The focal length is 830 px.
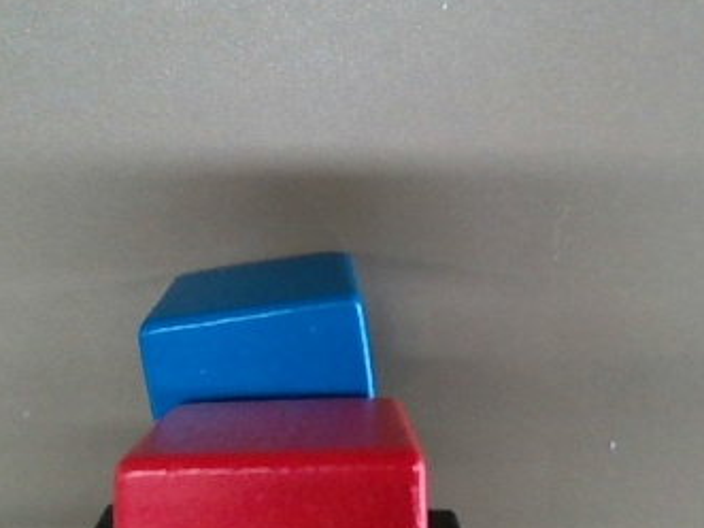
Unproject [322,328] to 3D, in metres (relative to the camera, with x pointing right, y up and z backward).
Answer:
(-0.007, -0.014, -0.179)

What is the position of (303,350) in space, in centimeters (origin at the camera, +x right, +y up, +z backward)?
(-1.1, -1.9, -17.9)

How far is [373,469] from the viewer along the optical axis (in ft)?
0.434

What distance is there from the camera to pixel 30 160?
0.214m

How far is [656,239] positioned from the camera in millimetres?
227

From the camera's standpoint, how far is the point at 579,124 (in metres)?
0.219

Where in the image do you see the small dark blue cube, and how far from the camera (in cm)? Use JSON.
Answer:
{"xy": [256, 335], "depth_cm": 17.8}

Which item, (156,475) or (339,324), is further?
(339,324)

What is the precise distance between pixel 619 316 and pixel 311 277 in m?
0.092

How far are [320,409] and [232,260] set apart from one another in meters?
0.070

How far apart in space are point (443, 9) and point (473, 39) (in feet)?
0.036

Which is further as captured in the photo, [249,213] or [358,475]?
[249,213]

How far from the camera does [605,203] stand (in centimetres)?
22.4

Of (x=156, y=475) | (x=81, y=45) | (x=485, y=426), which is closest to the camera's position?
(x=156, y=475)

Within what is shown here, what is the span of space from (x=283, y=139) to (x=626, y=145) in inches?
3.61

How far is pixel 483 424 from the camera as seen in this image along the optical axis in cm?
23.6

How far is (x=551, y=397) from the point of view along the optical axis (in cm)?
23.5

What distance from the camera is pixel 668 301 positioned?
9.10 inches
